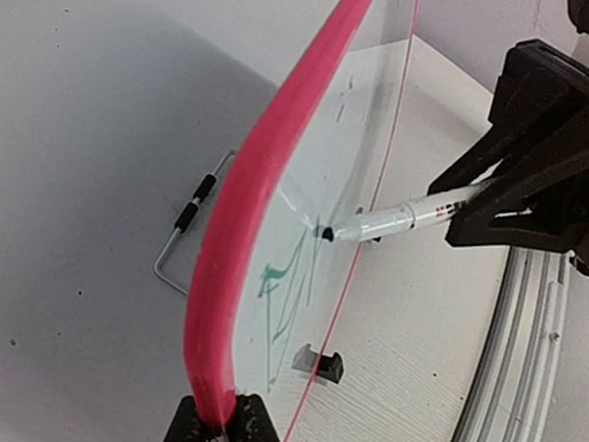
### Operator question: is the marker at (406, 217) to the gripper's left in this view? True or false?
false

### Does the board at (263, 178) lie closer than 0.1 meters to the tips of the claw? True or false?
true

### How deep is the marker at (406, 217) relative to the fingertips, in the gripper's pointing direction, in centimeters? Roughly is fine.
Roughly 6 centimeters ahead of the tips.

